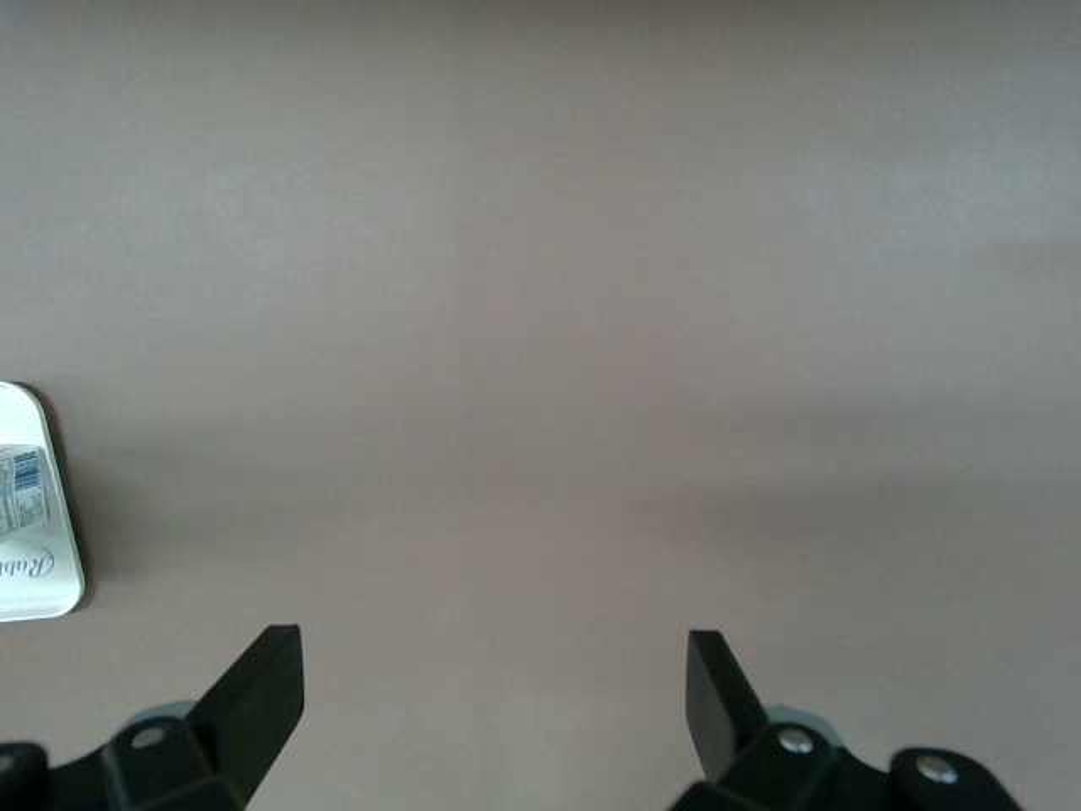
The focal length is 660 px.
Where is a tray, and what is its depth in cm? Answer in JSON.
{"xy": [38, 583], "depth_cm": 59.4}
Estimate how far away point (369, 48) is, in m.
0.515
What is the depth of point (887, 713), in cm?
61.5
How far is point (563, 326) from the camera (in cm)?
55.3
